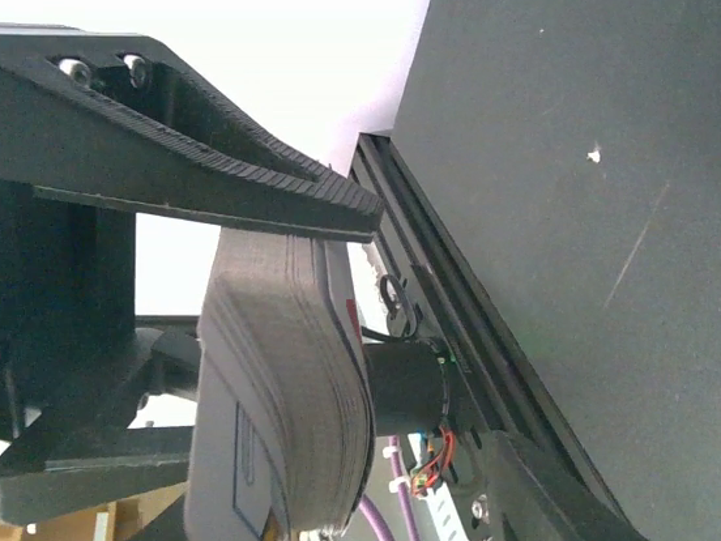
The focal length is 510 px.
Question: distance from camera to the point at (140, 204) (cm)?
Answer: 9.2

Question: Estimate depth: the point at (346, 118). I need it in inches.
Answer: 21.7

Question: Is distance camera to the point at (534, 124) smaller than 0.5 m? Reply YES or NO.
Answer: YES.

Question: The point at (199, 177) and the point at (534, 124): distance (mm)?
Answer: 244

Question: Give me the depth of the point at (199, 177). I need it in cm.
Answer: 9.2

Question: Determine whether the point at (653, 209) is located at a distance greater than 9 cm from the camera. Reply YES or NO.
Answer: YES.

